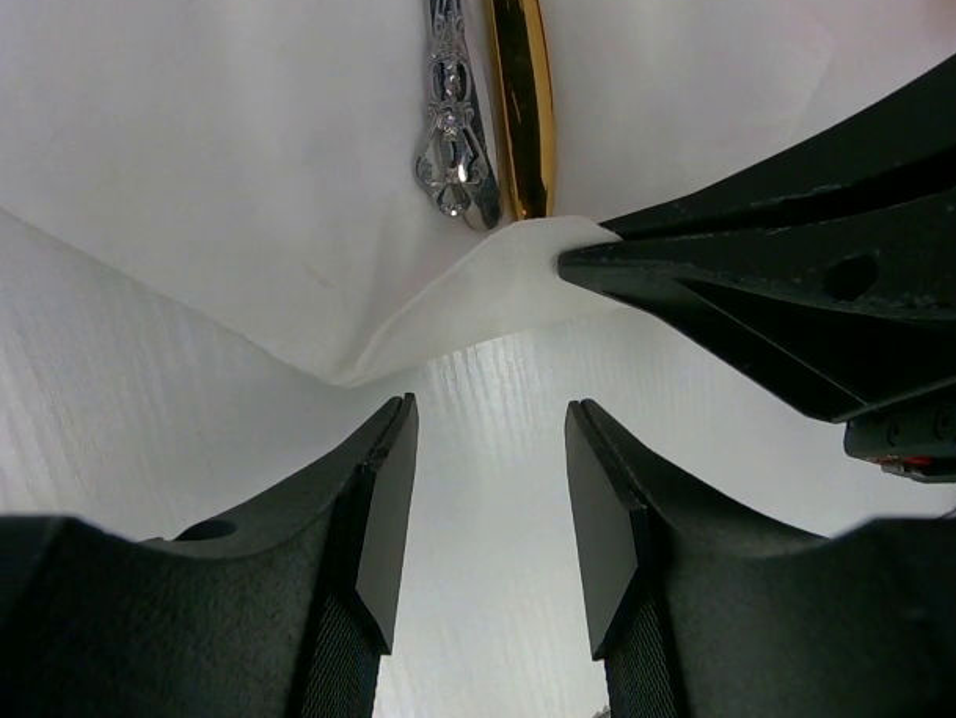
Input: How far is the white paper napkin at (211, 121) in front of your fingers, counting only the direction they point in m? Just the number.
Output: 0.056
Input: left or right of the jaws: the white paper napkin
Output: left
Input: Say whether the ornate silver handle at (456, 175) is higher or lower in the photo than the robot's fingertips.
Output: higher
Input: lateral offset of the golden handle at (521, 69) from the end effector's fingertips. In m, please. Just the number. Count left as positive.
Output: -0.009
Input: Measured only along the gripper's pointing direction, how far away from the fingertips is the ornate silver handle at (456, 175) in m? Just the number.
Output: 0.070
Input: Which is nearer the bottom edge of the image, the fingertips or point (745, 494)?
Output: point (745, 494)
